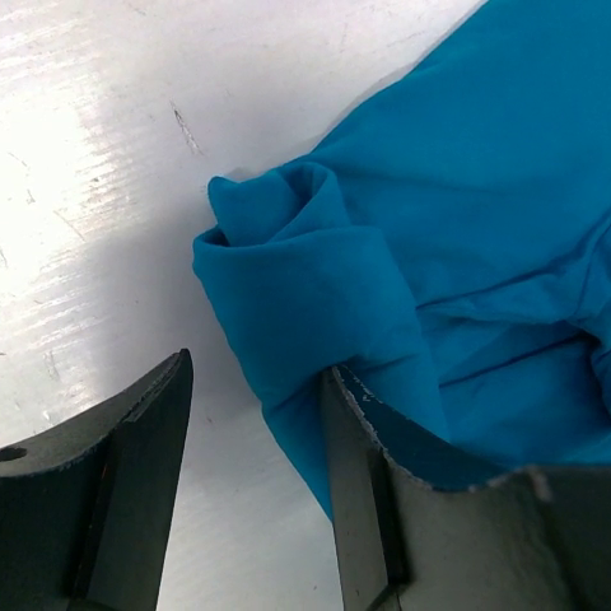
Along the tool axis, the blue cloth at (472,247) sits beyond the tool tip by 0.043 m.
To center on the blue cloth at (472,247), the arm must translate right.
